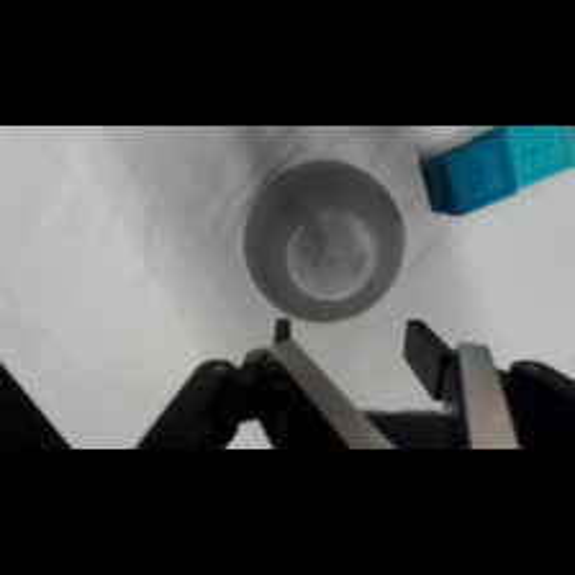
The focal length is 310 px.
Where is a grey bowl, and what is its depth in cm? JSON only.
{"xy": [324, 240], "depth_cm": 28.3}
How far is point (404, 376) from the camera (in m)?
0.40
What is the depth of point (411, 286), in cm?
36.8
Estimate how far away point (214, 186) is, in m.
0.33
